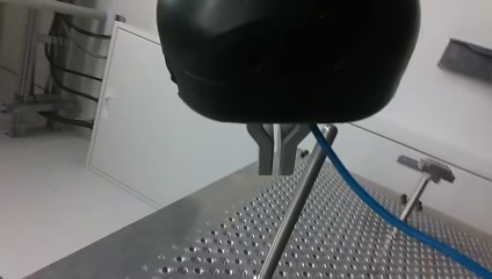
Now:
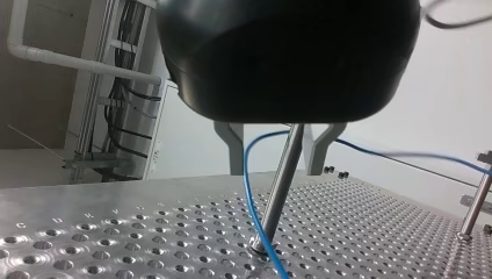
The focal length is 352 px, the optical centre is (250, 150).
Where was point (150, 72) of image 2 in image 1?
[94, 6]
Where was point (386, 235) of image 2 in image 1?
[346, 235]
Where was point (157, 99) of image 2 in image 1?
[103, 37]
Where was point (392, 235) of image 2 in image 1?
[350, 235]
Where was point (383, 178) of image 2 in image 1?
hidden
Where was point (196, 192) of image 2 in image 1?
[196, 219]
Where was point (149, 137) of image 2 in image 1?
[95, 78]
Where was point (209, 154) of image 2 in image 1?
[166, 104]
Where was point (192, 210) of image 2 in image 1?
[200, 249]
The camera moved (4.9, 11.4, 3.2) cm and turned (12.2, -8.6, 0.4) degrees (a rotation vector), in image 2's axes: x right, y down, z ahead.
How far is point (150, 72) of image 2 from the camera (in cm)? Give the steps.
Match in image 1: (94, 6)
Lens distortion: small
Corrected for the turn = (94, 6) rotated by (-12.2, 8.6, -0.4) degrees = (160, 93)
Parallax in y = 93 - 72 = 21 px
Pixels from centre = 93 - 150 = -57 px
Depth = (focal length × move down - pixels from centre × move ahead) / parallax = (352 × 11.4 - (-57) × 3.2) / 21 = (4012.8 - (-182.4)) / 21 = 4195.2 / 21 = 199.8 cm
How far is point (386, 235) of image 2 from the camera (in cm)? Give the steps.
Match in image 1: (346, 235)
Lens distortion: small
Corrected for the turn = (346, 235) rotated by (-12.2, 8.6, -0.4) degrees = (418, 327)
Parallax in y = 327 - 235 = 92 px
Pixels from centre = 327 - 150 = 177 px
Depth = (focal length × move down - pixels from centre × move ahead) / parallax = (352 × 11.4 - 177 × 3.2) / 92 = (4012.8 - 566.4) / 92 = 3446.4 / 92 = 37.5 cm
